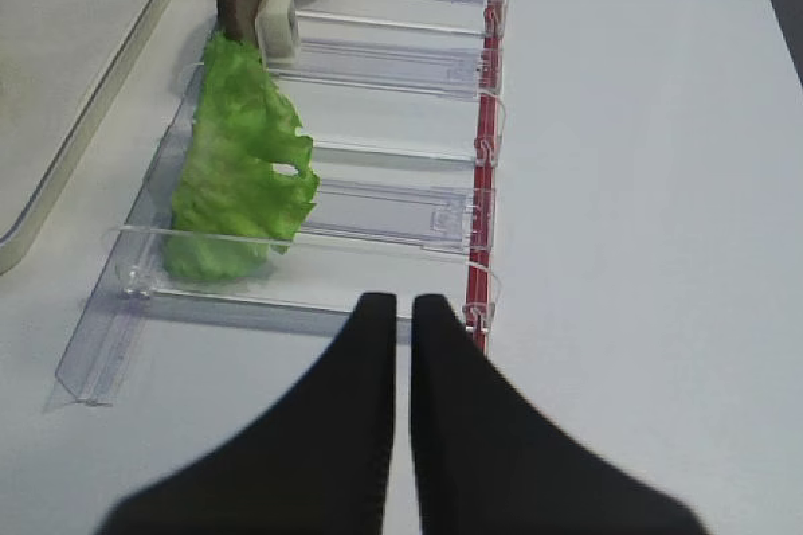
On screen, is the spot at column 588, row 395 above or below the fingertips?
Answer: below
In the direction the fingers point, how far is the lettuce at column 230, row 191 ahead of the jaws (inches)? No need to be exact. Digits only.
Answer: 7
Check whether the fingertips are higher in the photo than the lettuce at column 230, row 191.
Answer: no
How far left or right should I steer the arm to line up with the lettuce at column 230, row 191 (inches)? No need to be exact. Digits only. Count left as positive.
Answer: 3
